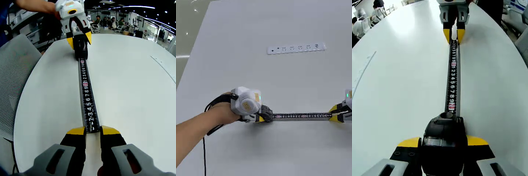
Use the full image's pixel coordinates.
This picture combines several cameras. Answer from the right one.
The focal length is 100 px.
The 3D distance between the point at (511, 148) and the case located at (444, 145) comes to 13.7 centimetres.
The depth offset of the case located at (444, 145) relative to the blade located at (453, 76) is -13.4 centimetres.
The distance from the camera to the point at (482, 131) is 14.4 centimetres.
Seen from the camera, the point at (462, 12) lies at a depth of 21.1 centimetres.
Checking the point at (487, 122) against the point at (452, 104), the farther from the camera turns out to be the point at (452, 104).
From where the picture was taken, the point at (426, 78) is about 22.6 centimetres away.
